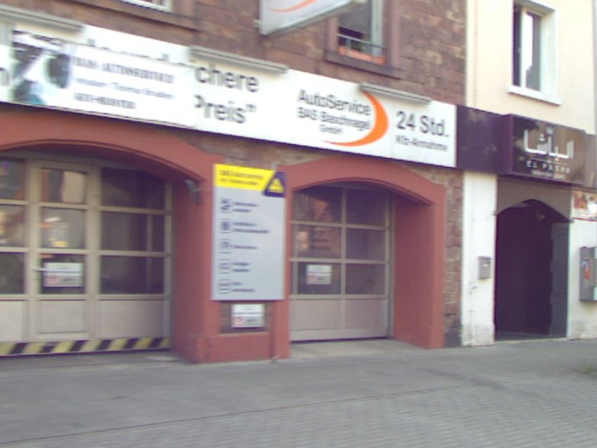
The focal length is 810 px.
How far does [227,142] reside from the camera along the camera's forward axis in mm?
10982

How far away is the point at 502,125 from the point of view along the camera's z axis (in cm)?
1450

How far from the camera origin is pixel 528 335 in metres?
15.2

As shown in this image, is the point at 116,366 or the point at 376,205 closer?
the point at 116,366

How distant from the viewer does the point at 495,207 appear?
1458 centimetres

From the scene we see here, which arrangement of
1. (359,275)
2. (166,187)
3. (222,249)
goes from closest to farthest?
1. (222,249)
2. (166,187)
3. (359,275)

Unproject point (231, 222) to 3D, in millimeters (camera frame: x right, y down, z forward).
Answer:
(-911, -7, 10932)

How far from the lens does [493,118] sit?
47.2 feet

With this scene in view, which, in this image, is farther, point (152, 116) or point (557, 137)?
point (557, 137)

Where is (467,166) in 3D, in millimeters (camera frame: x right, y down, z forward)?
(2878, -926, 14118)

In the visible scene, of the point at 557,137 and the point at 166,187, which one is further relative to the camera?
the point at 557,137

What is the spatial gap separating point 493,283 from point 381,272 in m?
3.64

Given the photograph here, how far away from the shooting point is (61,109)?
9445 millimetres

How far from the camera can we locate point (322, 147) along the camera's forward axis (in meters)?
12.0

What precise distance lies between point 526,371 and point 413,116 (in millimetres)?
4273

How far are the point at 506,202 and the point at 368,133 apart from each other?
3601 mm

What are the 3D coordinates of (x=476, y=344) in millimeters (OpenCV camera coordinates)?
(3025, 1980, 13849)

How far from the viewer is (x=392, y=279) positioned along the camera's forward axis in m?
14.3

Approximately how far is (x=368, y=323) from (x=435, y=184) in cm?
253

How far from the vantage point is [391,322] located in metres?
14.3

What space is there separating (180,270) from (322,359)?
2.32m

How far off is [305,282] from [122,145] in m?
4.41

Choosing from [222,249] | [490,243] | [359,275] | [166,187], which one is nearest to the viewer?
[222,249]
